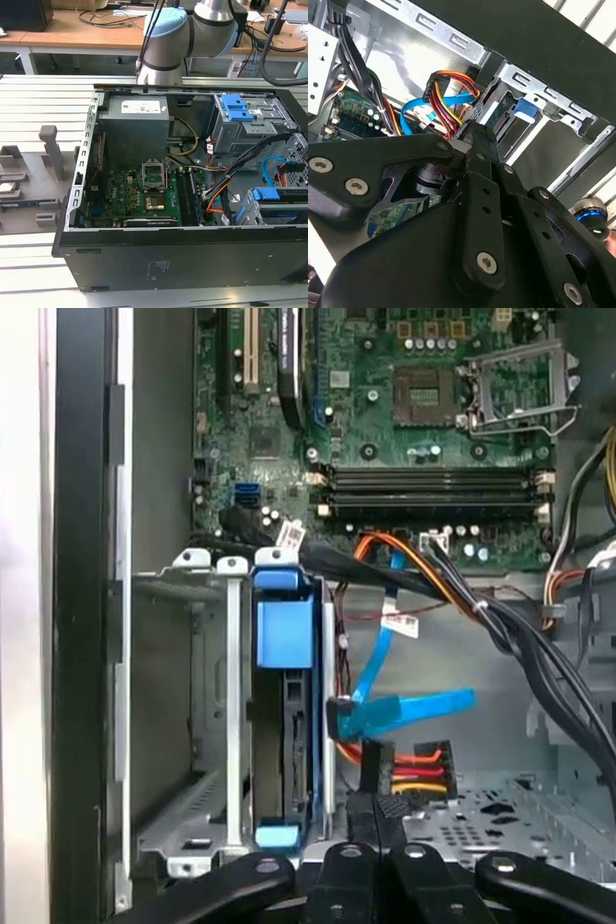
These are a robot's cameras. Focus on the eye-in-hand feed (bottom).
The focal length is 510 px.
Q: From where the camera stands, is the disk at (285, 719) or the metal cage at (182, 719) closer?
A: the disk
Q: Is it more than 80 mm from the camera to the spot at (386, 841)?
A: yes
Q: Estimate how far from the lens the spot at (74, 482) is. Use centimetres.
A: about 19.5 cm
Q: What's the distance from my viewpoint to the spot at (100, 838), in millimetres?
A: about 191 mm
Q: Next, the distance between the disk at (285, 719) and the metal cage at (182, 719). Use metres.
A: about 0.148 m
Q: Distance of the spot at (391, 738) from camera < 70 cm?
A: yes
